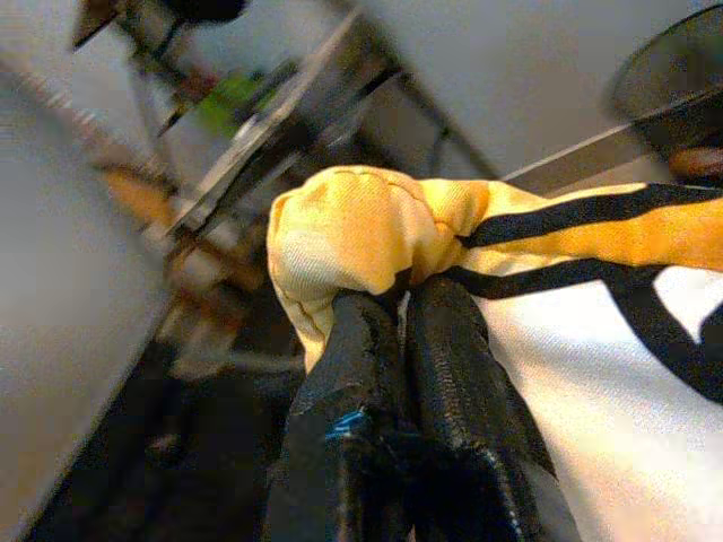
### What's the camera depth reading for the spot at pixel column 656, row 365, in centimetres?
8.2

### From this vantage point, how far off is the spot at pixel column 528, row 269, in centimetres?
10.3

### What's nearer the camera in this picture, the spot at pixel column 533, row 221 or the spot at pixel column 660, row 381?
spot at pixel column 660, row 381

### Depth check: which is nearer the camera, the spot at pixel column 407, row 360 or the spot at pixel column 406, row 285?
spot at pixel column 407, row 360

